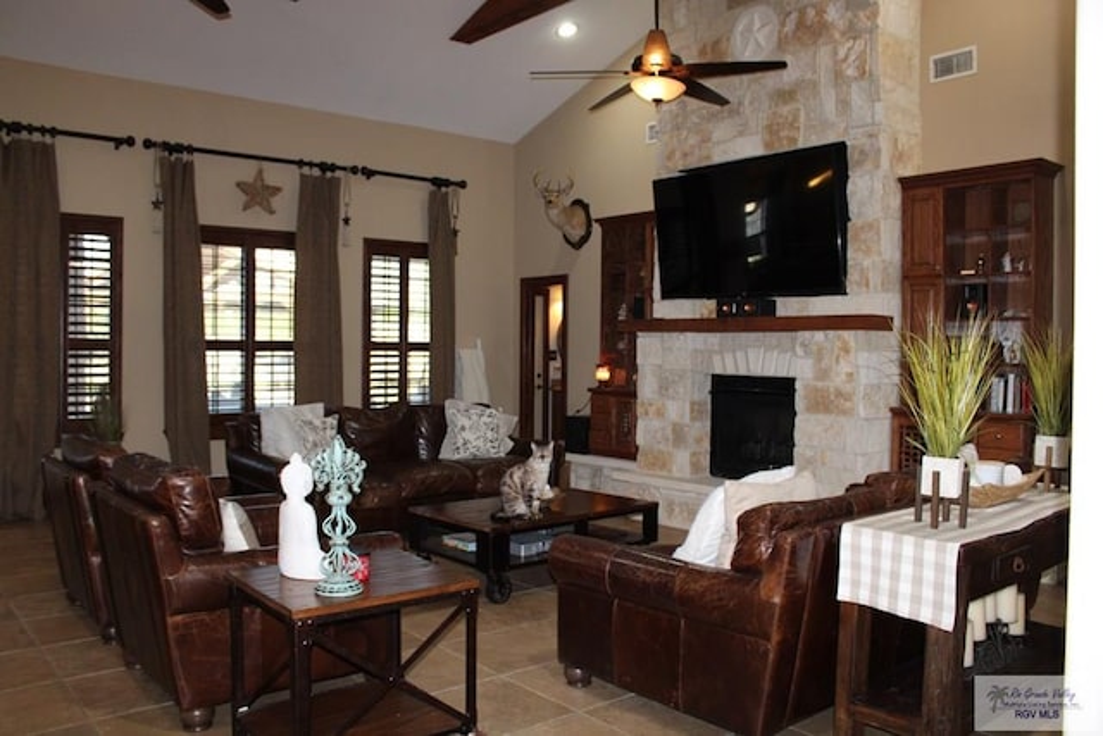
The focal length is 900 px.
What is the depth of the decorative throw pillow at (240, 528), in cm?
377.4
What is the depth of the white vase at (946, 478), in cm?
323.8
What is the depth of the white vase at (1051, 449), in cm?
450.6
